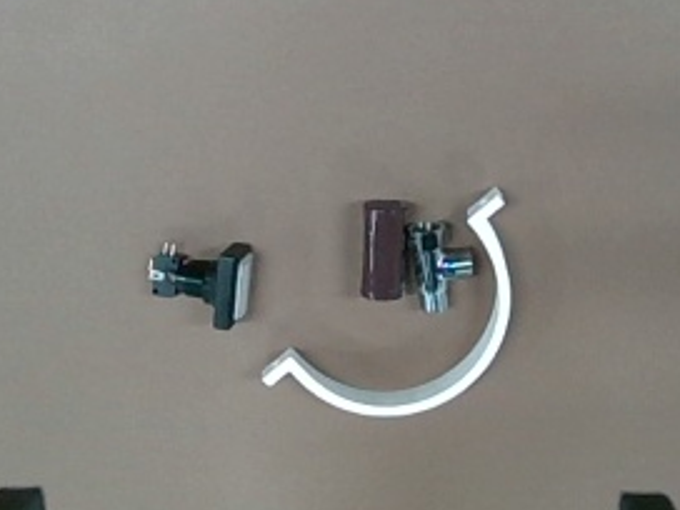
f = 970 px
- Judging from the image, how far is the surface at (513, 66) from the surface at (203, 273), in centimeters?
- 24.0 cm
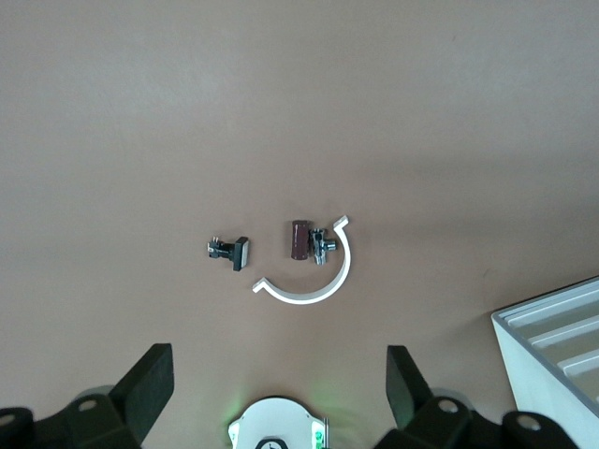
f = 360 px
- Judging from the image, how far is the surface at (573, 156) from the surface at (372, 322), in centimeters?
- 42.4 cm
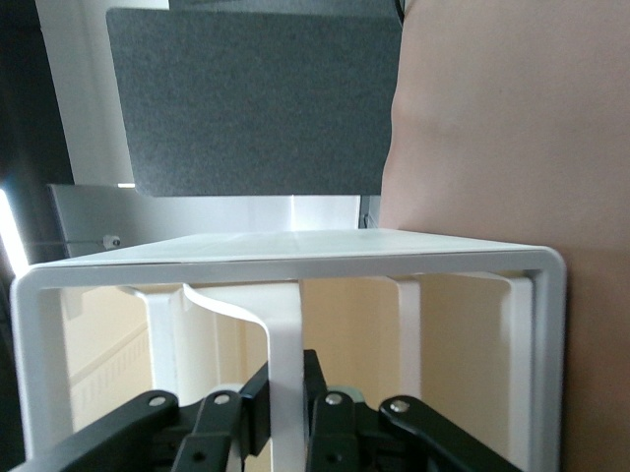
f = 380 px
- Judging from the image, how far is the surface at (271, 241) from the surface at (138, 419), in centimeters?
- 21.3 cm
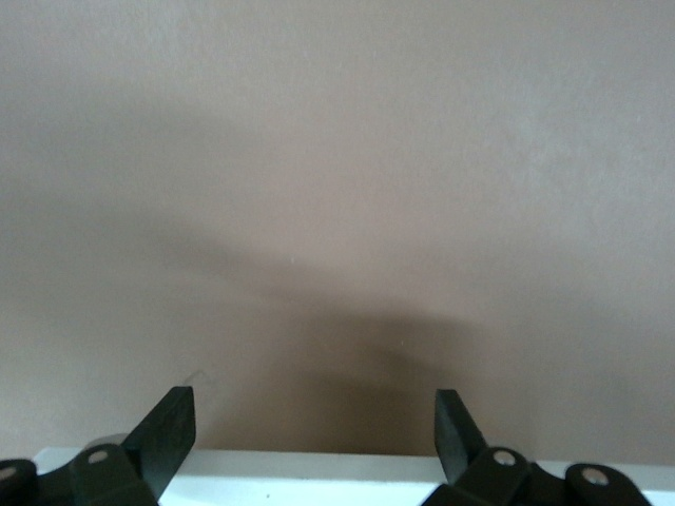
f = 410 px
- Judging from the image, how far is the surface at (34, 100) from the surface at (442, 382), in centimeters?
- 32.7 cm
